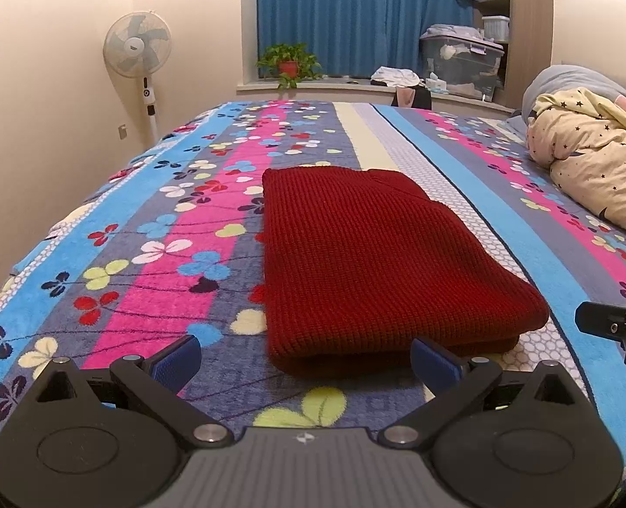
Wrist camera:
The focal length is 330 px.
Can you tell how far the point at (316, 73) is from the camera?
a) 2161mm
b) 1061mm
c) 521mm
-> a
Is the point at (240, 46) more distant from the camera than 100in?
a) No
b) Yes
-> a
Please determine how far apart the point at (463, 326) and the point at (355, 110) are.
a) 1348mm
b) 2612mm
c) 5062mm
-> a
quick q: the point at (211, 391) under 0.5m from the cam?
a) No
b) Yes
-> b
